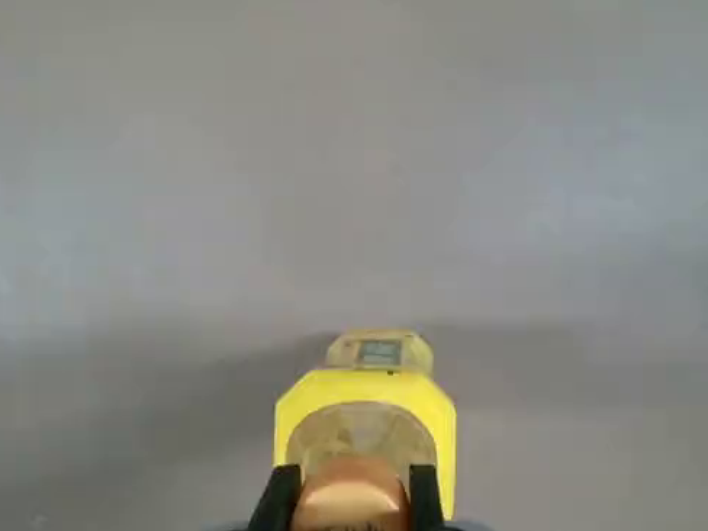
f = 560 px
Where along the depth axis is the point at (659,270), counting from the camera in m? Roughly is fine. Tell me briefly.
0.39 m.
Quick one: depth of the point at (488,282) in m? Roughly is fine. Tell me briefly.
Estimated at 0.40 m.
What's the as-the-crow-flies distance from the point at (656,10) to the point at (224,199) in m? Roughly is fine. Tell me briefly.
Roughly 0.33 m.
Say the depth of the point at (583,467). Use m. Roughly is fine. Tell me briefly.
Depth: 0.40 m.
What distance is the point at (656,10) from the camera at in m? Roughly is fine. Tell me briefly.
About 0.39 m.
